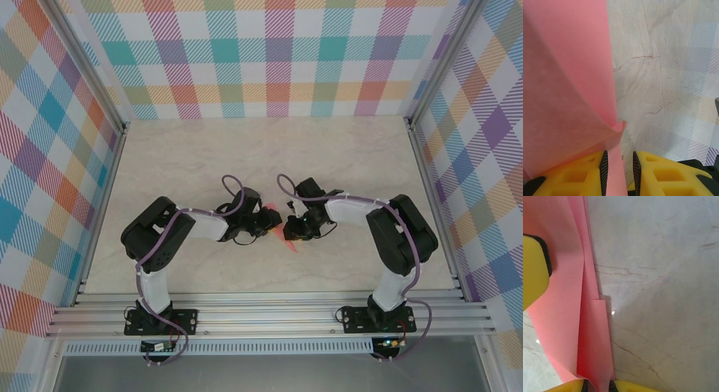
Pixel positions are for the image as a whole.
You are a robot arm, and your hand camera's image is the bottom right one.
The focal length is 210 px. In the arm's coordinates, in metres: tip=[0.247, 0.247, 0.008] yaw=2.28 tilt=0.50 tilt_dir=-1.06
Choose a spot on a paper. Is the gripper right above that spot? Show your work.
Paper: pixel (589, 316)
Where the gripper would land: (600, 388)
Gap right in the image ~ -0.004 m
Gap up in the image ~ 0.035 m
Image right, in the arm's axes = (cos(yaw), sin(yaw)) = (cos(2.28), sin(2.28)) = (-0.651, 0.759)
Image up, in the arm's axes = (-sin(yaw), cos(yaw)) = (-0.759, -0.651)
Move = gap right * image right + gap up * image up = -0.004 * (-0.651, 0.759) + 0.035 * (-0.759, -0.651) = (-0.024, -0.026) m
New position = tip + move = (0.247, 0.247) + (-0.024, -0.026) = (0.223, 0.221) m
Length of the move = sqrt((-0.024)**2 + (-0.026)**2) = 0.035 m
Lined up (within 0.02 m)? 0.035 >= 0.02, so no
